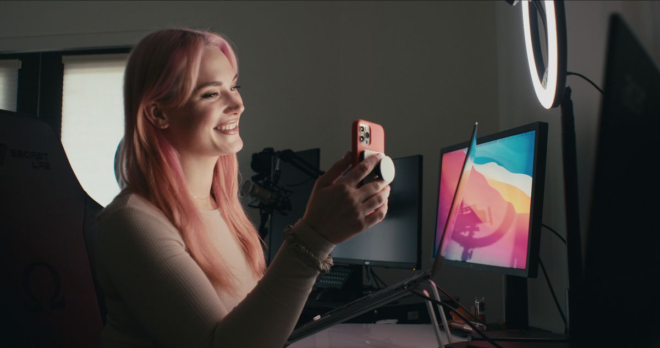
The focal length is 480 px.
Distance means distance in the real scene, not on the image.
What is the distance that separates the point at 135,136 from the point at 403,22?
1.60m

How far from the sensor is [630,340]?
0.35 metres

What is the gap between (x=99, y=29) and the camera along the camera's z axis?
2684 millimetres

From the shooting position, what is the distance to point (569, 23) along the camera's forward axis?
3.86 ft

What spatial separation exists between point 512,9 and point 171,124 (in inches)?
53.4

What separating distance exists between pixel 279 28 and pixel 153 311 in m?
2.02

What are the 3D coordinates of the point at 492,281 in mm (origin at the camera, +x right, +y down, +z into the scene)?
(668, 443, 1964)

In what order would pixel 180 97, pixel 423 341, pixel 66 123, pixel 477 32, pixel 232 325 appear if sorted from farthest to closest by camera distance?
1. pixel 66 123
2. pixel 477 32
3. pixel 423 341
4. pixel 180 97
5. pixel 232 325

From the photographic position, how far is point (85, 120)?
2.82 meters

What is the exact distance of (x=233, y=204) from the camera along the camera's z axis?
1.21 metres

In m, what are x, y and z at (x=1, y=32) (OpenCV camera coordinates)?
(-1.89, -0.81, 2.76)

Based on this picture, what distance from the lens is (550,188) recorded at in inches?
51.4

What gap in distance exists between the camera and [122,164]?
0.98 meters

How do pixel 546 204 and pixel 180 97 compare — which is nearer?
pixel 180 97

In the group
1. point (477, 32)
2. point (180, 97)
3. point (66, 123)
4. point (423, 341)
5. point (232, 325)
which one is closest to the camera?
point (232, 325)

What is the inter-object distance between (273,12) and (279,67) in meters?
0.30

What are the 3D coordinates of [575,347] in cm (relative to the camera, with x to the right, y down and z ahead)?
(44, 31, 86)

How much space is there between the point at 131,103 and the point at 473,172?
31.8 inches

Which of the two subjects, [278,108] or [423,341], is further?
[278,108]

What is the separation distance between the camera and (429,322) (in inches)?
56.4

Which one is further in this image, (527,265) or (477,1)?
(477,1)

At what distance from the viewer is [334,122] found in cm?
235

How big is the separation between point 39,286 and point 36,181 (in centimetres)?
20
